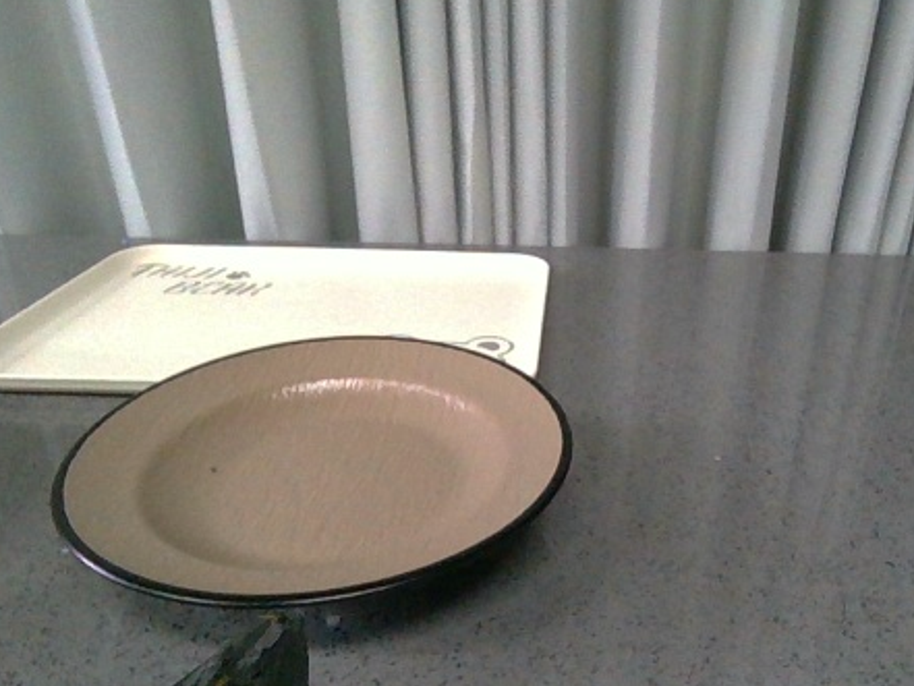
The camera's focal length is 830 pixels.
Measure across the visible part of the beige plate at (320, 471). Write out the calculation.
Real size ≈ 21.8 cm
Edge pixels: (55, 522), (564, 420)
Size in the image = √((564 − 55)² + (522 − 420)²) = 519 px
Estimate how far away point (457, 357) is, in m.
0.459
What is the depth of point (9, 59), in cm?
75.4
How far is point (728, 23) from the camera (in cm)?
72.0
